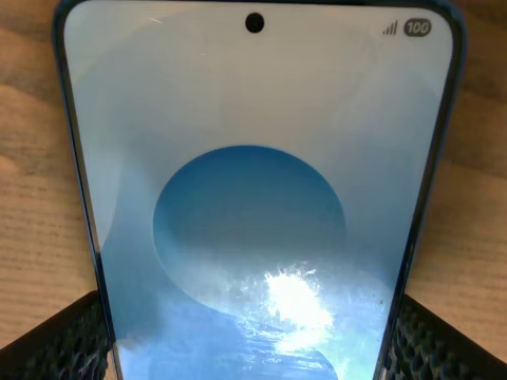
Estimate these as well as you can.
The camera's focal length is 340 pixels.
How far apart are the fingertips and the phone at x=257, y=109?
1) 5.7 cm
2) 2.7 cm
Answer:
1) 5.7 cm
